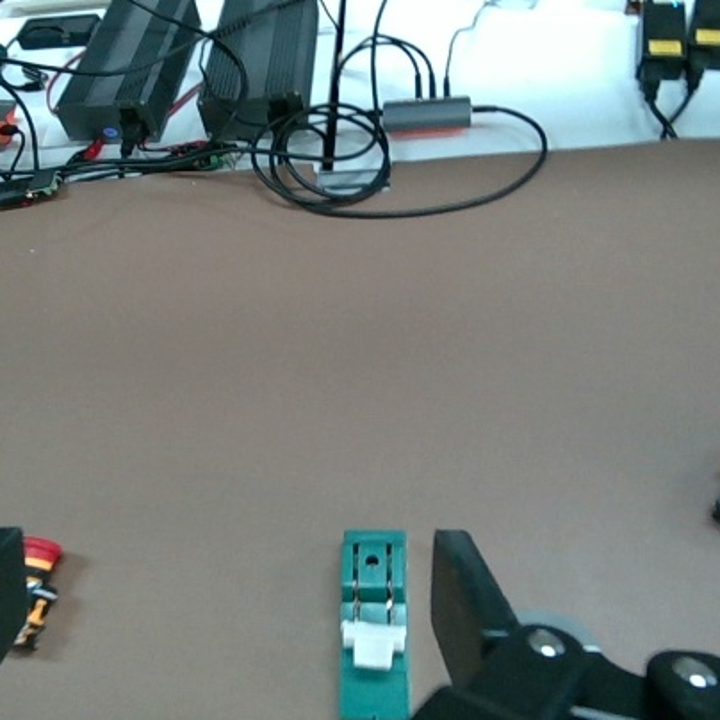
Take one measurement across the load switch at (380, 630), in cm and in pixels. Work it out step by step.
True size ~ 4.2 cm
Opposite edges: (339, 630), (407, 630)
Size in pixels = 407 - 339 = 68 px
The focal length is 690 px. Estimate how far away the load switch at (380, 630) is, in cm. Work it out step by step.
Distance from the camera = focal length * true size / size in pixels = 690 * 4.2 / 68 = 42.6 cm
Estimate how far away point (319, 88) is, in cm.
83.4
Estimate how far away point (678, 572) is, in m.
0.46
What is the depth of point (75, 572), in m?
0.53
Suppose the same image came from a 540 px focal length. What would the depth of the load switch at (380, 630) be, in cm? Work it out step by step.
Distance from the camera = focal length * true size / size in pixels = 540 * 4.2 / 68 = 33.4 cm
